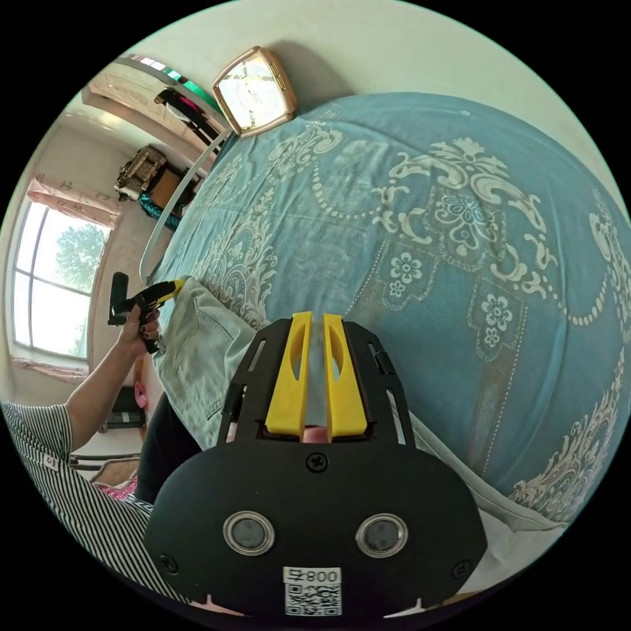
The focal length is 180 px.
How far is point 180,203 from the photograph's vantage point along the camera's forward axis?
5.584 ft

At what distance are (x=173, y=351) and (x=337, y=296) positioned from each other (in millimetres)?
451

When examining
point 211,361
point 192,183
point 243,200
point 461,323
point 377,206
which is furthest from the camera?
point 192,183

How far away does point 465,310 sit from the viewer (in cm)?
18.2

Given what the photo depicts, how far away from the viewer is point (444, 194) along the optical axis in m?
0.209

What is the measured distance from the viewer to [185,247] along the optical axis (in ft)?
2.028

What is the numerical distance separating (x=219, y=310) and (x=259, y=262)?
0.418 ft

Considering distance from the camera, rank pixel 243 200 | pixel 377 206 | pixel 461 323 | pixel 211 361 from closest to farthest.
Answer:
pixel 461 323 < pixel 377 206 < pixel 211 361 < pixel 243 200

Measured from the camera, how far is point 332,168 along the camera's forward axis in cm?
32.2

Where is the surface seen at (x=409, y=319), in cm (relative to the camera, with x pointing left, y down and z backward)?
(-11.6, -0.1, -21.4)

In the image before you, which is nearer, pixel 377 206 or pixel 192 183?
pixel 377 206

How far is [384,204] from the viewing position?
25.5cm

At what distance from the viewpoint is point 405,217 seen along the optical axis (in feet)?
0.776

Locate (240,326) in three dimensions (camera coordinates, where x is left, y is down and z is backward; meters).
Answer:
(0.131, 0.009, -0.297)

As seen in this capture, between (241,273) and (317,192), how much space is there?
239 millimetres

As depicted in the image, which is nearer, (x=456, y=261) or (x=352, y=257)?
(x=456, y=261)

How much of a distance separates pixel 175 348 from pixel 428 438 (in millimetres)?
559

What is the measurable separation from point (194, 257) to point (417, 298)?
68.2 centimetres

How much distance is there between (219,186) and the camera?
606 mm

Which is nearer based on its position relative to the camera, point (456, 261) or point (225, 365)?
point (456, 261)

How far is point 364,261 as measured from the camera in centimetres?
25.7

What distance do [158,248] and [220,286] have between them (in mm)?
3343

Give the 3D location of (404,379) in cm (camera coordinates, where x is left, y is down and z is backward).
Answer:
(-10.6, 7.1, -20.3)
